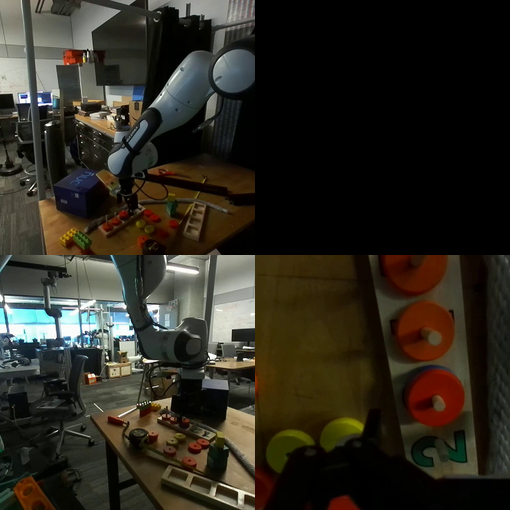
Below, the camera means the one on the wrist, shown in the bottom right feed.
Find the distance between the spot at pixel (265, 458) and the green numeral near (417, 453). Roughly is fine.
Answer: Roughly 5 in.
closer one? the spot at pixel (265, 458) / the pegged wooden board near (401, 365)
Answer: The pegged wooden board near (401, 365).
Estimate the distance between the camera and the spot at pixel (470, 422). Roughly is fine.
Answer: Roughly 7 in.
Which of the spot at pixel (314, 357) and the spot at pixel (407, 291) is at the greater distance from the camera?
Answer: The spot at pixel (314, 357).
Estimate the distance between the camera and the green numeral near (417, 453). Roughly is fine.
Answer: Roughly 8 in.
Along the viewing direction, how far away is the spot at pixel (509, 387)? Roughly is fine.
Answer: Roughly 7 in.
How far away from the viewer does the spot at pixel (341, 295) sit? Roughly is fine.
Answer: Roughly 7 in.
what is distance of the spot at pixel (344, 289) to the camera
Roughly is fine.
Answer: Roughly 7 in.
